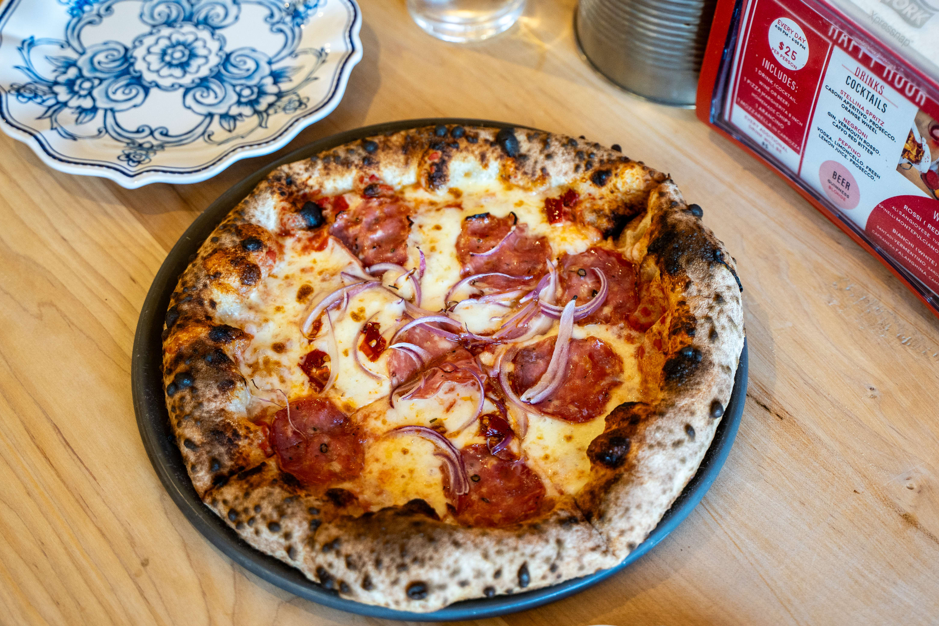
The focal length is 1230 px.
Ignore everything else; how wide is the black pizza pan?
about 29.3 centimetres
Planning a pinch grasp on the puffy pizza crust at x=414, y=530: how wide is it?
about 29.8 centimetres
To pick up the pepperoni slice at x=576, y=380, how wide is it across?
about 6.0 centimetres
